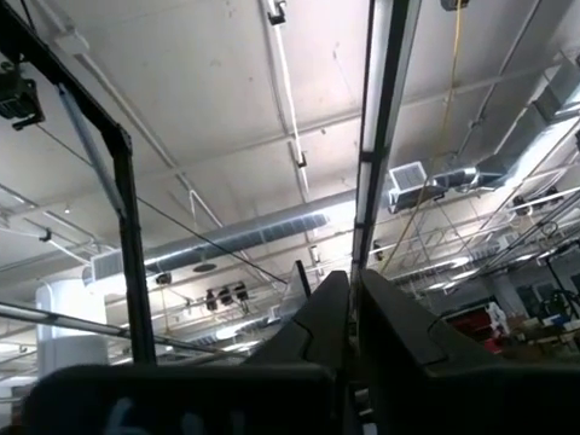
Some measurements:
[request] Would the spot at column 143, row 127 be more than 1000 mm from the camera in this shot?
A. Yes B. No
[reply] A
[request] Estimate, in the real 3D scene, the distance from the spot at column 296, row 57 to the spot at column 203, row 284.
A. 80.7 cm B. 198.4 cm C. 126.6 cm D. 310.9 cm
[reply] D
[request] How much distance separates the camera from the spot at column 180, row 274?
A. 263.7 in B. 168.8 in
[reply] B
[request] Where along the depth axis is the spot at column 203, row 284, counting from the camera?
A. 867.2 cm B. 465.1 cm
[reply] B
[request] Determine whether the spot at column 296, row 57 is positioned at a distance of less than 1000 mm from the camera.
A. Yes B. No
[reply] B
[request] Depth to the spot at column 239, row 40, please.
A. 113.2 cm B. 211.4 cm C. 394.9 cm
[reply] B
